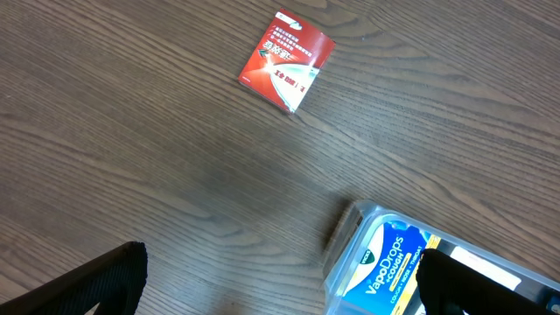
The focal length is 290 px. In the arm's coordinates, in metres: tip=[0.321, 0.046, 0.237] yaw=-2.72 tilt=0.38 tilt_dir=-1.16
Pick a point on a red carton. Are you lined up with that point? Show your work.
Red carton: pixel (294, 48)
Spot straight below the gripper: (279, 172)
Offset right in the picture ≈ 0.015 m
Offset up in the picture ≈ 0.133 m
Picture right, in the arm's axes = (cos(yaw), sin(yaw)) = (cos(-2.72), sin(-2.72)) = (-0.912, -0.409)
Picture up, in the arm's axes = (-sin(yaw), cos(yaw)) = (0.409, -0.912)
Move = offset right × picture right + offset up × picture up = 0.015 × (-0.912, -0.409) + 0.133 × (0.409, -0.912) = (0.041, -0.127) m
Goal = tip + move = (0.321, 0.046) + (0.041, -0.127) = (0.362, -0.081) m
Length of the move = √(0.041² + (-0.127)²) = 0.133 m
Lined up (within 0.02 m)? 0.133 ≥ 0.02, so no
